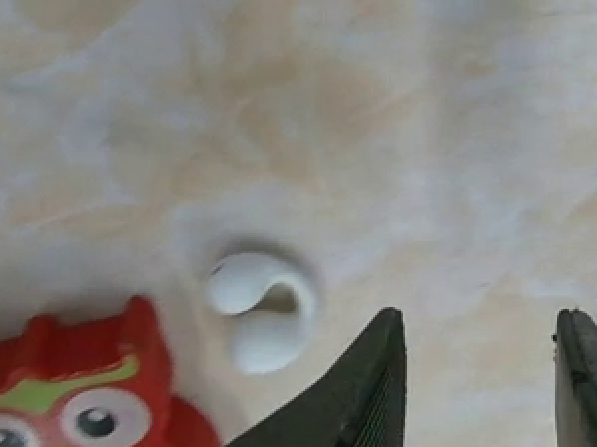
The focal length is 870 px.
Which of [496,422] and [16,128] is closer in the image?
[16,128]

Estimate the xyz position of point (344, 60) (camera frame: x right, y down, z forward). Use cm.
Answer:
(1.0, -3.3, 17.7)

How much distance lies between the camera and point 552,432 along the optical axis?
0.23 meters

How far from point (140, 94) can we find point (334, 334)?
0.07 metres

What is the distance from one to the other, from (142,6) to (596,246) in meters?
0.11

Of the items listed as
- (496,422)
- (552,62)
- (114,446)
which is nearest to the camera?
(552,62)

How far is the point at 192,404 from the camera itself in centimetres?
21.8

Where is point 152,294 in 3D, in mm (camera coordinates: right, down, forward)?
(-31, 16, 202)

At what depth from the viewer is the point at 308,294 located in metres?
0.20

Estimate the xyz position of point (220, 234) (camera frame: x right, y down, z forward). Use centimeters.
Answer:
(-1.6, 0.2, 19.6)

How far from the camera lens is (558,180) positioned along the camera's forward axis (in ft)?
0.63

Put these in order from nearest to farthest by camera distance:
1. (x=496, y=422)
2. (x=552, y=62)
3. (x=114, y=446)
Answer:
(x=552, y=62)
(x=114, y=446)
(x=496, y=422)

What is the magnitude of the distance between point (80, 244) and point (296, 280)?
4.6cm

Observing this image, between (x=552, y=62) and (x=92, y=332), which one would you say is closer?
(x=552, y=62)

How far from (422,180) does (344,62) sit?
3.2 cm

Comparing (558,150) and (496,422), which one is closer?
(558,150)

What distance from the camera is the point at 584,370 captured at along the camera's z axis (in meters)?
0.11

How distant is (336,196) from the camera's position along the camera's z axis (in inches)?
7.54

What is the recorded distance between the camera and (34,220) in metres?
0.19

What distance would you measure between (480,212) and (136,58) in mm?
80

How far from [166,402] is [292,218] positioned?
48 mm

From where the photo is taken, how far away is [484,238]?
198mm

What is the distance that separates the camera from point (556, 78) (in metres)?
0.18
